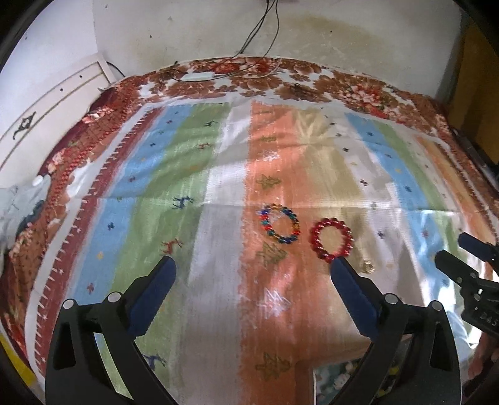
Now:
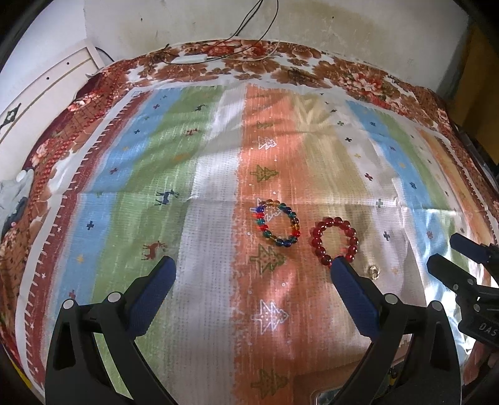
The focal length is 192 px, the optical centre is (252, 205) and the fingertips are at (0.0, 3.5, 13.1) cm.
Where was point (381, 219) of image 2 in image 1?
[376, 220]
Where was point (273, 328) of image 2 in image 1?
[276, 314]
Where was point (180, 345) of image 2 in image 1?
[192, 328]
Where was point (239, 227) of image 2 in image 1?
[247, 227]
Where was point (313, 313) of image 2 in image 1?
[313, 302]
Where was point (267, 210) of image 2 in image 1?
[271, 213]
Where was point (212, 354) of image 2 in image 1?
[221, 337]
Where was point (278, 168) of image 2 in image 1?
[281, 176]
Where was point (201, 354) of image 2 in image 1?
[210, 337]
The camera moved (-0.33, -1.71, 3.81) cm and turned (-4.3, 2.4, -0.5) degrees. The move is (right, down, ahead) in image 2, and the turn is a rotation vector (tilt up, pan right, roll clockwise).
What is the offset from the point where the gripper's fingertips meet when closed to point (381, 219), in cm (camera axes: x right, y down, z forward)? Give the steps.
Same point in image 1: (376, 220)
Lens distortion: too large to triangulate
Depth by eye ~ 25.9 cm
Right of the camera ~ 20.8 cm
Down from the camera ~ 2.2 cm
Offset = (right, down, depth) - fingertips = (20.8, 2.2, 25.9) - (0.0, 3.5, 13.1) = (20.8, -1.3, 12.8) cm
Between the fingers? no
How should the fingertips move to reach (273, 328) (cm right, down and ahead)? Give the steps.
Same point in image 1: (276, 314)
Lens distortion: too large to triangulate
Depth by eye ~ 17.6 cm
Right of the camera ~ 2.2 cm
Down from the camera ~ 13.3 cm
Offset = (right, down, depth) - fingertips = (2.2, 13.3, 17.6) - (0.0, 3.5, 13.1) = (2.2, 9.8, 4.5) cm
Between the fingers? no
